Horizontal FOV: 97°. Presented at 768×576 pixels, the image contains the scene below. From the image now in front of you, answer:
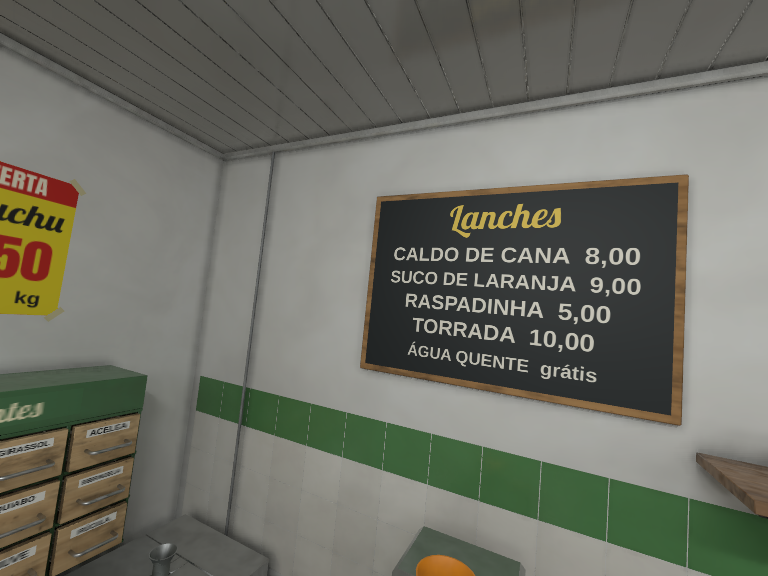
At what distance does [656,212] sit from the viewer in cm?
82.9

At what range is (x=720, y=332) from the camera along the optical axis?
76.8 centimetres

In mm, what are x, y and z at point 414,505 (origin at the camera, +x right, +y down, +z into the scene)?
(92, 653, 1020)

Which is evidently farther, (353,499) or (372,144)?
(372,144)

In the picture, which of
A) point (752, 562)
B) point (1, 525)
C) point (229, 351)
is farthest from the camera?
point (229, 351)

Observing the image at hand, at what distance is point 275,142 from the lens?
55.02 inches

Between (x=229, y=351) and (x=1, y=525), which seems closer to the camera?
(x=1, y=525)

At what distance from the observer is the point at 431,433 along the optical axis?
1022 mm

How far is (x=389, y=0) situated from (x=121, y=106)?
103.3 cm

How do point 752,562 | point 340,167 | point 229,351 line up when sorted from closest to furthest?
point 752,562 < point 340,167 < point 229,351

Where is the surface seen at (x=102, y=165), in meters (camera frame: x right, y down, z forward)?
(-0.955, -0.416, 1.152)

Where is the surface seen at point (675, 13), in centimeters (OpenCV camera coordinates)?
(58.8, -55.3, 68.4)

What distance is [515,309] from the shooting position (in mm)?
943

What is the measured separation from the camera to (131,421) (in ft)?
3.471

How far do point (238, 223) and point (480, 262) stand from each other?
41.69 inches

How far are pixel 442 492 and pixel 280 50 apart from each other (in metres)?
1.298

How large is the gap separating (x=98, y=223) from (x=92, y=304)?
0.275 metres

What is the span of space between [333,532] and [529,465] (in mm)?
686

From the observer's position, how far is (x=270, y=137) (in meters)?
1.359

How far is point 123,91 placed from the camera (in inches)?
44.86

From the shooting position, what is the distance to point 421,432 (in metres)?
1.035

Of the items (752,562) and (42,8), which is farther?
(42,8)

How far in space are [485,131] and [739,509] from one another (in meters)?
1.106
